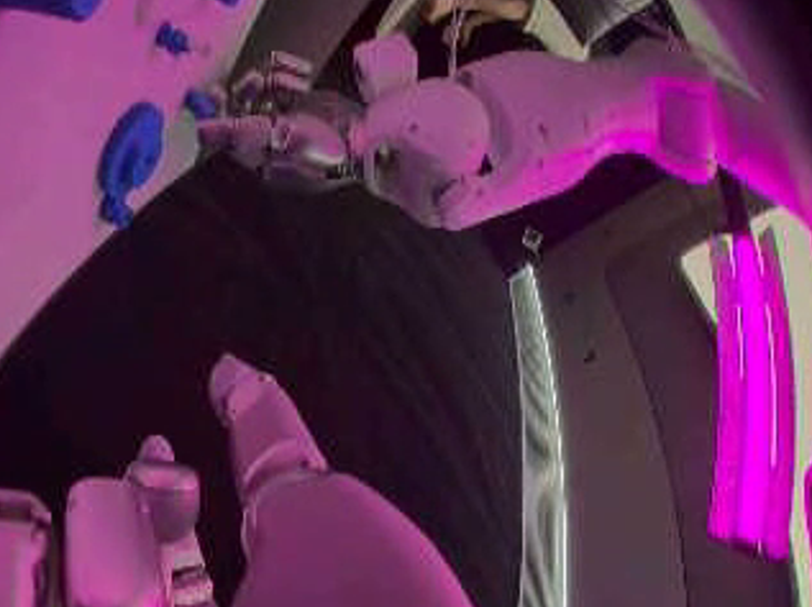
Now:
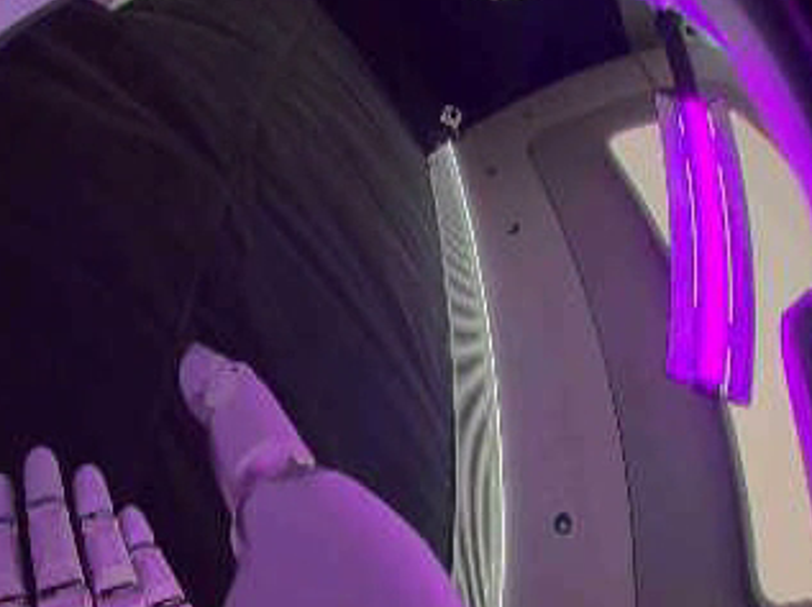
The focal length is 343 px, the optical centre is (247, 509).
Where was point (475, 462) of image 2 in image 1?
[536, 596]
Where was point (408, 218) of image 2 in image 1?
[486, 345]
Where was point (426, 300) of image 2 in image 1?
[500, 427]
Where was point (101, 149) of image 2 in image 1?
[209, 269]
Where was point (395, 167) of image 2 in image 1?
[476, 294]
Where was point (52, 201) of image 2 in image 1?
[164, 310]
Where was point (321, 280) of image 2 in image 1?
[397, 408]
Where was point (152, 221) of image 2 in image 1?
[249, 342]
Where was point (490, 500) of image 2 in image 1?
out of view
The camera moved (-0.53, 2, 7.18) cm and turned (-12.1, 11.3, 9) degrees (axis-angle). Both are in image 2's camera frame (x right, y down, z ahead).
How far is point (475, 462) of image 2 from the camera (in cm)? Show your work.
Same point in image 1: (536, 596)
Lens distortion: too large to triangulate
Depth by eye ≈ 138.9 cm
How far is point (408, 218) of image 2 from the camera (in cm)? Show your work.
Same point in image 1: (486, 345)
Lens distortion: too large to triangulate
Depth by eye ≈ 131.5 cm
